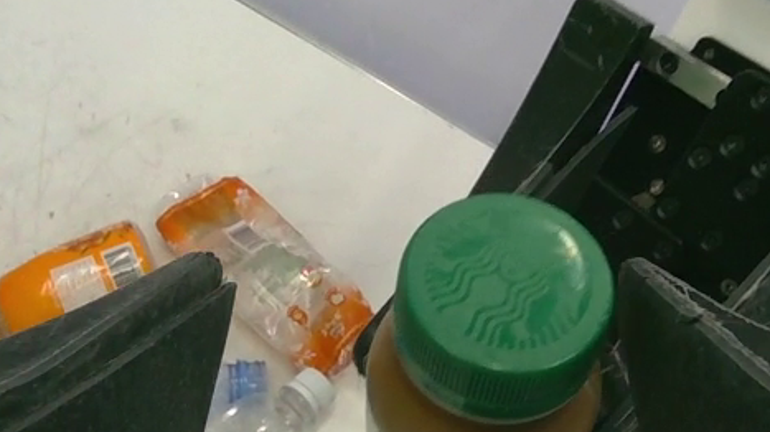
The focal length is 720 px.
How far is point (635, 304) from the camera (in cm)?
13.2
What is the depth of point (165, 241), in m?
0.518
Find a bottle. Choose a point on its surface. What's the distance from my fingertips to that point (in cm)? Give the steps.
Where the fingertips would meet: at (418, 269), depth ≈ 14.9 cm
Bottle: at (483, 389), depth ≈ 12.0 cm
Forward = object depth - fingertip depth = 12.0 - 14.9 = -2.9 cm
Right of the fingertips ≈ 1.2 cm
Down from the fingertips ≈ 1.7 cm
Distance = √(forward² + right² + down²) = √((-2.9)² + 1.2² + 1.7²) = 3.6 cm
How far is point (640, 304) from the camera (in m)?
0.130
